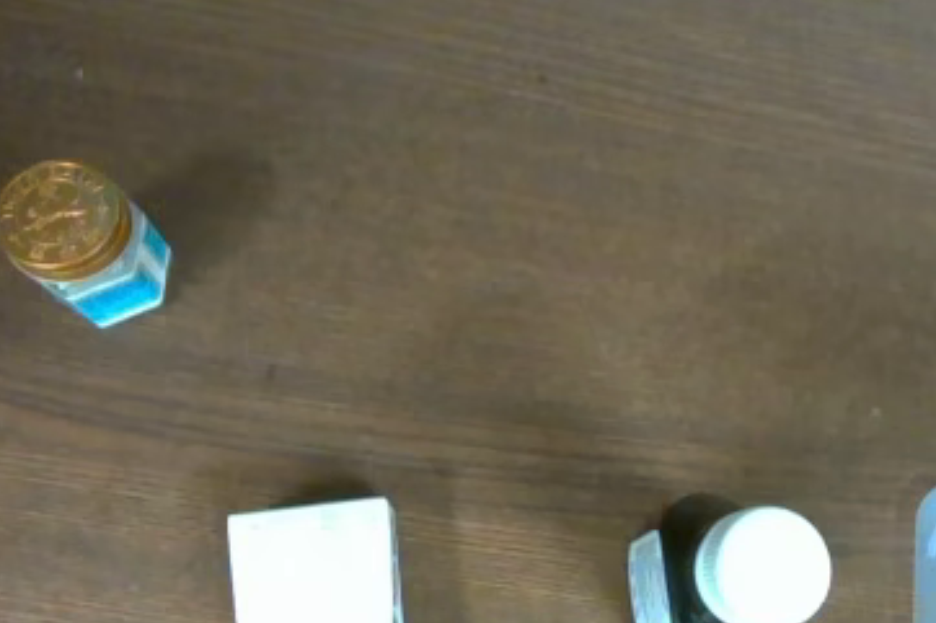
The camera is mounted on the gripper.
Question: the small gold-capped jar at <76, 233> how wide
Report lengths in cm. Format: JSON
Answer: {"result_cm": 3.9}

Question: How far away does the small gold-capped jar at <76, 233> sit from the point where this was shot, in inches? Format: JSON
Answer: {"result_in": 10.5}

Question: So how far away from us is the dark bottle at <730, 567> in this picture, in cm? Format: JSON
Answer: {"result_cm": 20.1}

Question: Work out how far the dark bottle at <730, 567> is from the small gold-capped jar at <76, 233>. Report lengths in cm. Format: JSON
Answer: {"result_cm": 22.8}

